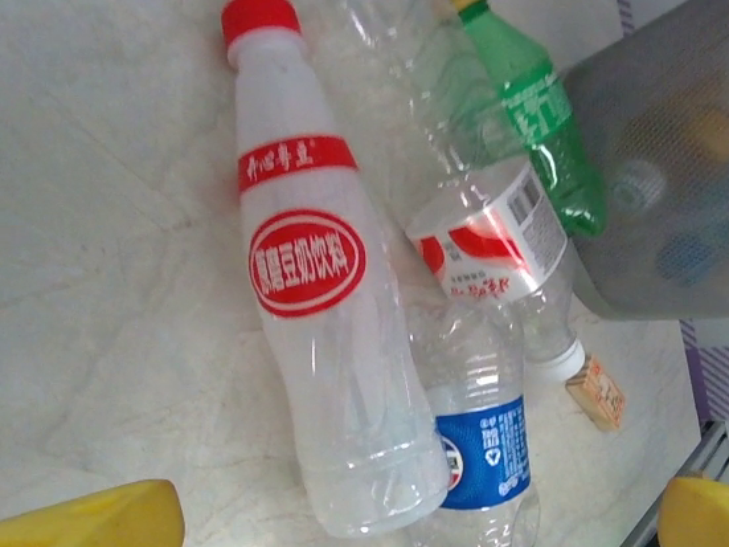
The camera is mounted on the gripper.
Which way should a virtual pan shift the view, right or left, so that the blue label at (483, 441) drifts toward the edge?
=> left
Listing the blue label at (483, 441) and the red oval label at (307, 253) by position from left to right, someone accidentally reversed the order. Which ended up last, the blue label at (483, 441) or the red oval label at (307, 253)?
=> the red oval label
